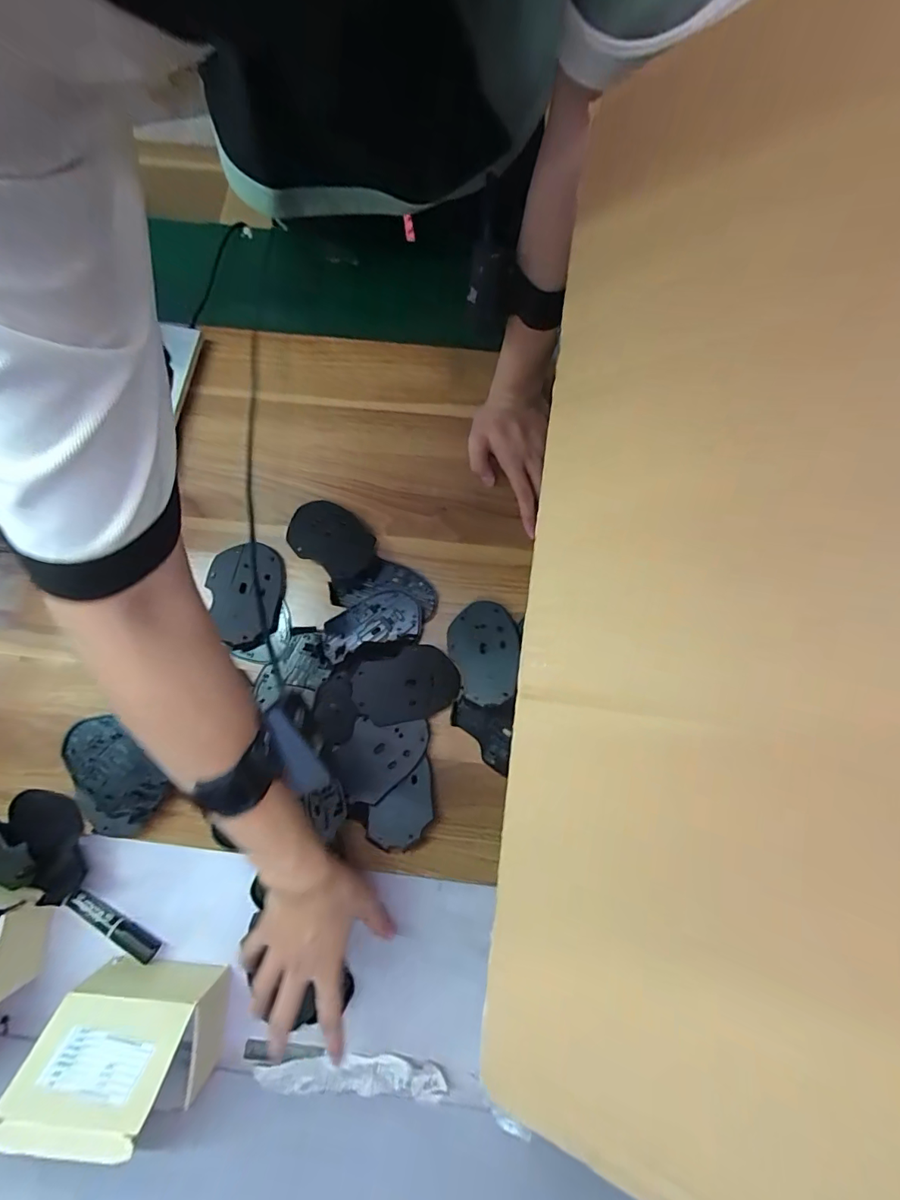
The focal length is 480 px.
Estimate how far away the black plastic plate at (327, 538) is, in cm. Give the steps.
Edge pixels: (294, 511), (372, 571)
Real size ≈ 10.9 cm
Size in the image = √((372 - 294)² + (571 - 511)²) = 98 px
Depth = focal length · real size / size in the image = 480 · 10.9 / 98 = 53.4 cm
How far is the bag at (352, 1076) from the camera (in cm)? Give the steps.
Edge pixels: (253, 1068), (448, 1081)
Real size ≈ 19.0 cm
Size in the image = √((448 - 253)² + (1081 - 1068)²) = 195 px
Depth = focal length · real size / size in the image = 480 · 19.0 / 195 = 46.8 cm
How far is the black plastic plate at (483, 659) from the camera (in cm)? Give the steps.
Edge pixels: (483, 599), (483, 706)
Real size ≈ 11.3 cm
Size in the image = 706 - 599 = 107 px
Depth = focal length · real size / size in the image = 480 · 11.3 / 107 = 50.7 cm
